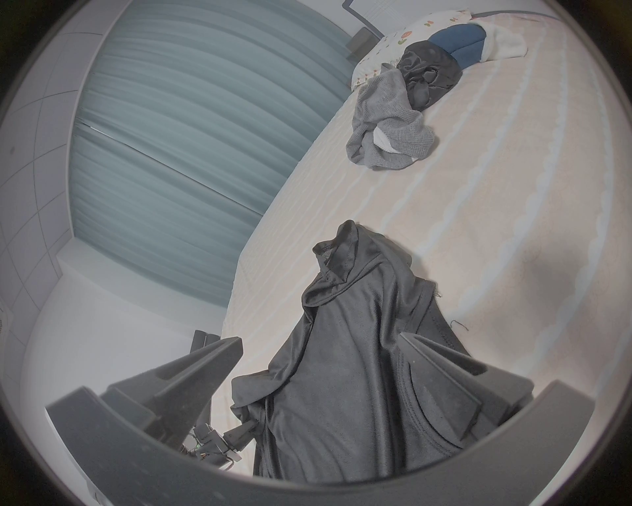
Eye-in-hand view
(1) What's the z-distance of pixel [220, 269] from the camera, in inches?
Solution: Maybe 74.5 in.
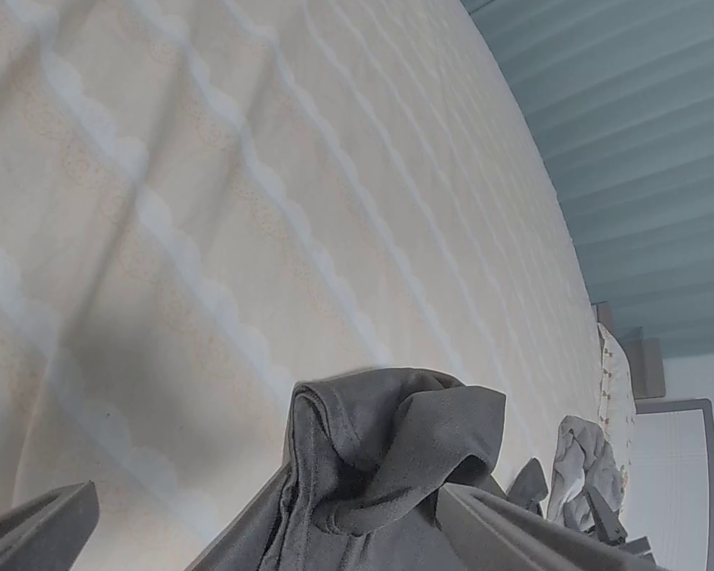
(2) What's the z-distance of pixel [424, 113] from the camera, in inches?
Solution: Maybe 16.2 in.
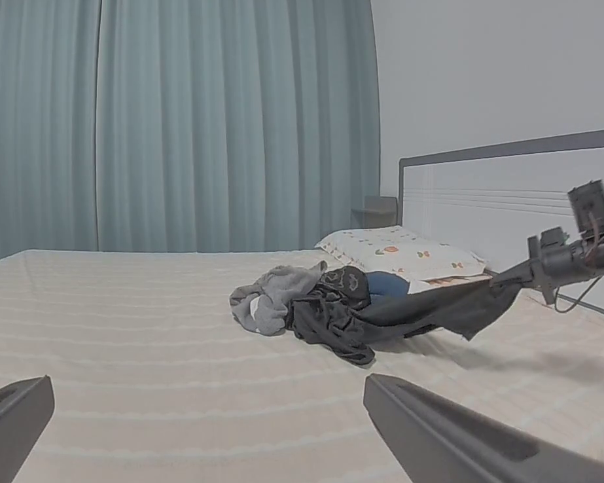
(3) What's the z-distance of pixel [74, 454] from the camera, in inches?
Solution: Maybe 12.0 in.
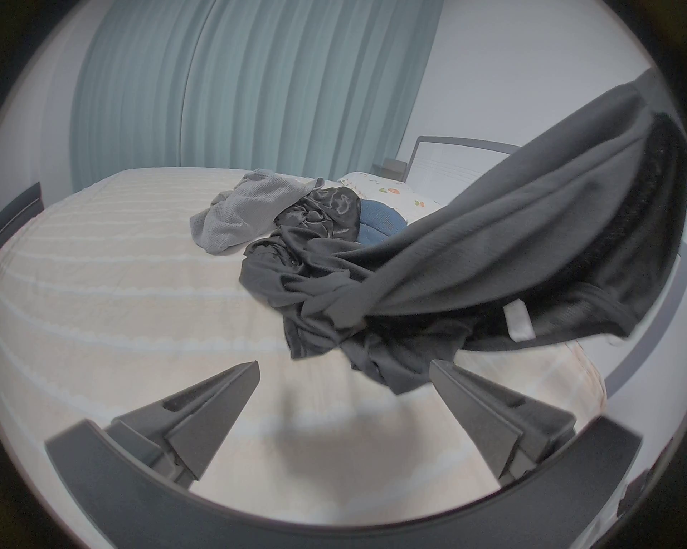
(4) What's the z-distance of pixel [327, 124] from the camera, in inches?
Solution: Maybe 44.3 in.
